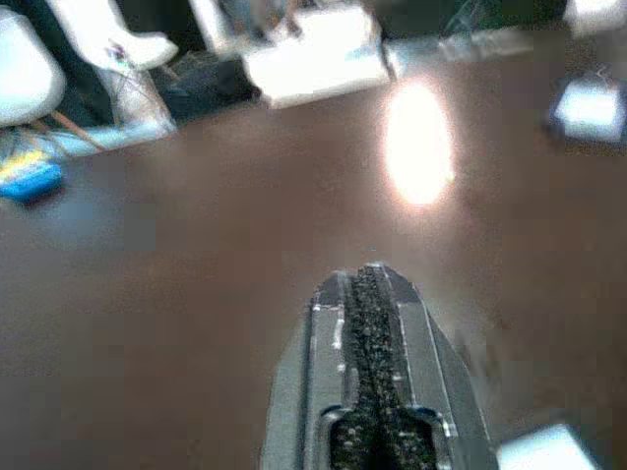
Operator: Please tell me the depth of pixel (393,413) as seen from the camera. Give it in inches.
Robot: ~2.6 inches
Operator: So how far is pixel (394,365) from pixel (460,322) in inches?
Robot: ~8.9 inches
Operator: Give the depth of pixel (369,207) relative to the camera. Give it in inches.
Robot: ~15.7 inches
Operator: What's the 3D distance pixel (393,413) to pixel (369,207) in inches?
Robot: ~13.4 inches
Operator: Note to self: check how much farther pixel (460,322) is from the camera than pixel (329,320). Give it in inches.
Robot: ~7.7 inches
